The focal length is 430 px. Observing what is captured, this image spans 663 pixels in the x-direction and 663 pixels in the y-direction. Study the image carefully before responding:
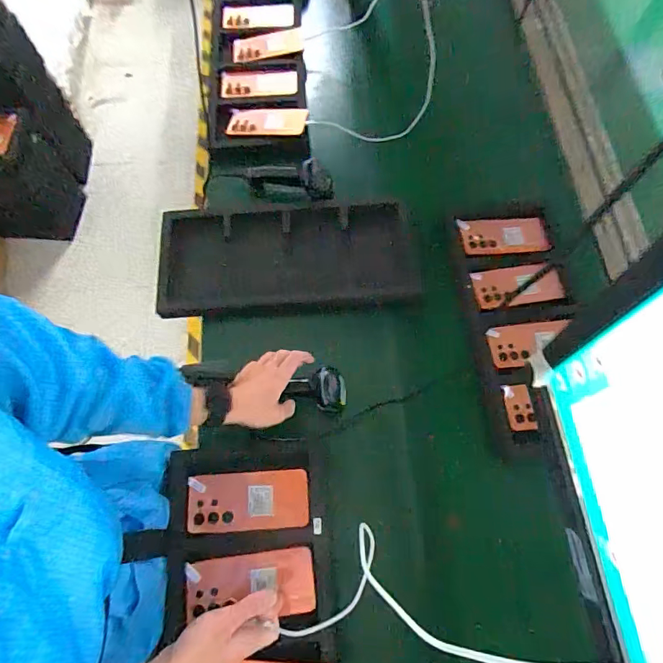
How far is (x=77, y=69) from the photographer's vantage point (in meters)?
2.022

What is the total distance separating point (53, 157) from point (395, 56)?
1.284 metres

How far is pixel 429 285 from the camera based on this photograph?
836 millimetres

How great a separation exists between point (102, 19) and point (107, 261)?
4.552ft

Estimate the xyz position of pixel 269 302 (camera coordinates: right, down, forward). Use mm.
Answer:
(-119, -56, 830)

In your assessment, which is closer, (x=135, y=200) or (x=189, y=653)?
(x=189, y=653)

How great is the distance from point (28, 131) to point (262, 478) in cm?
156.2

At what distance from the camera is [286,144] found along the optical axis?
38.03 inches

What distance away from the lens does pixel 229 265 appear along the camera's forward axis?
2.835 ft

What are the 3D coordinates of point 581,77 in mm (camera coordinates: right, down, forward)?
(637, -646, 1095)

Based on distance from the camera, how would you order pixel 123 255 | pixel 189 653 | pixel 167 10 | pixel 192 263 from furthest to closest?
pixel 167 10, pixel 123 255, pixel 192 263, pixel 189 653

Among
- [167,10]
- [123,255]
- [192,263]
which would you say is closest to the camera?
[192,263]

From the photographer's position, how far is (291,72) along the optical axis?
103.1 cm

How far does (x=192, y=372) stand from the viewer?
0.570m

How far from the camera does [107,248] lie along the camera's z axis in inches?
71.45

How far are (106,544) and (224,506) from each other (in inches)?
9.40

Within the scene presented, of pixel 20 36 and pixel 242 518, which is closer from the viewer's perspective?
pixel 242 518

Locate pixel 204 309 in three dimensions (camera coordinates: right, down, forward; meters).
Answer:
(-0.243, -0.042, 0.824)

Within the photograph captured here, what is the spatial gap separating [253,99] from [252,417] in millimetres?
817

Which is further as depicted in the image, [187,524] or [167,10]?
[167,10]

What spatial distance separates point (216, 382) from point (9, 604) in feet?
1.048

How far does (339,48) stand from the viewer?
1134 mm

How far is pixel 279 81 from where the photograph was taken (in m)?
1.023
